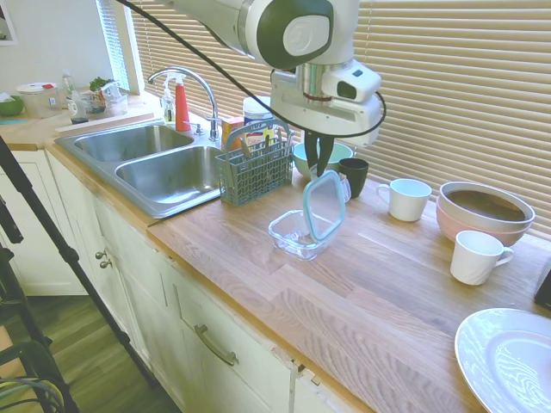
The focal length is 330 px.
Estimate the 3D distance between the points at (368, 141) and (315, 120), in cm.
9.9
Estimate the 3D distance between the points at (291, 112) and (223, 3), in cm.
20.2
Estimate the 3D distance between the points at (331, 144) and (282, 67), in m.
0.20
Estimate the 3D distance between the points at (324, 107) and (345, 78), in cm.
7.0
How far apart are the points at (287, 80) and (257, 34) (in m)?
0.17
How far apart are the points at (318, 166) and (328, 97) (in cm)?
14.3
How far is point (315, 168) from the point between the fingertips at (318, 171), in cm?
1.2
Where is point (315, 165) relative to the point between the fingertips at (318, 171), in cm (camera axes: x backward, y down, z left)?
1.3, -1.0, 0.7
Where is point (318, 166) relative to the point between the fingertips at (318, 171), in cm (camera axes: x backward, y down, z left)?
2.3, -0.7, 0.3
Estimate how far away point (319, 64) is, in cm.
47.9
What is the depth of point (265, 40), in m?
0.40
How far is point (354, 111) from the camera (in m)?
0.52
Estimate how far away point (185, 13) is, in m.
0.44
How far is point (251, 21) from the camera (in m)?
0.40
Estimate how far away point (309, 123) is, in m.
0.58
